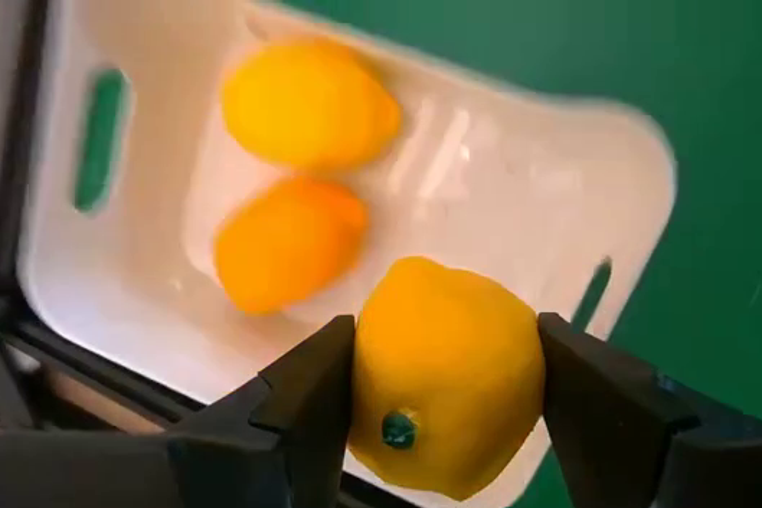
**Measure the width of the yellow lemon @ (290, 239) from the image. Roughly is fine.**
Approximately 4 cm

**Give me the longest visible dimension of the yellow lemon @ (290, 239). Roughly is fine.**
Approximately 7 cm

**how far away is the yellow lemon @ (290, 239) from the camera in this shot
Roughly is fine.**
Approximately 18 cm

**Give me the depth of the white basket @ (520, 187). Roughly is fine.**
Approximately 21 cm

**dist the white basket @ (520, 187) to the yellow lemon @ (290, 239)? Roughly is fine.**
Approximately 10 cm

